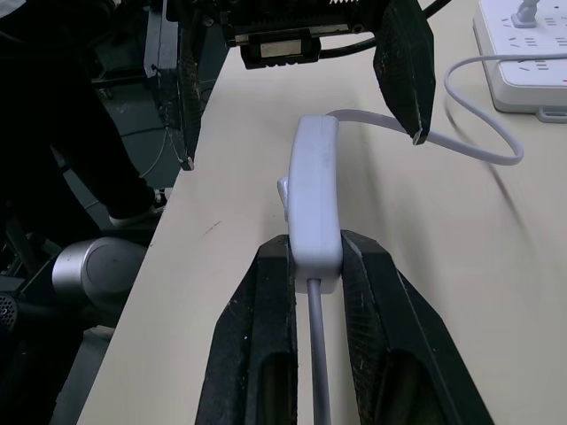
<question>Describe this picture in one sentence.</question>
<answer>A black gripper holds a white block-shaped object with cords attached above a pale tabletop, while another black gripper is open on the far side.</answer>
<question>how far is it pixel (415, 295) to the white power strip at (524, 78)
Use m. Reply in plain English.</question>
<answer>They're about 0.303 m apart.</answer>
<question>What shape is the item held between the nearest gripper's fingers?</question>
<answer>It is a long rectangular block.</answer>
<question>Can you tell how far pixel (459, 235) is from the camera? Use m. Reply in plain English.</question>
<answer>Somewhere near 0.226 m.</answer>
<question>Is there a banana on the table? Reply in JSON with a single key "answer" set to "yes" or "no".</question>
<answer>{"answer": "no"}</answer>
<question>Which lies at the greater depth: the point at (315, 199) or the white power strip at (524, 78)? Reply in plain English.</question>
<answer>I think the white power strip.</answer>
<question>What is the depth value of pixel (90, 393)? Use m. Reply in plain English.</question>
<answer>0.193 m, roughly.</answer>
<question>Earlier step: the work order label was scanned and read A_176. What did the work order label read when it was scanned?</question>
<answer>A_176</answer>
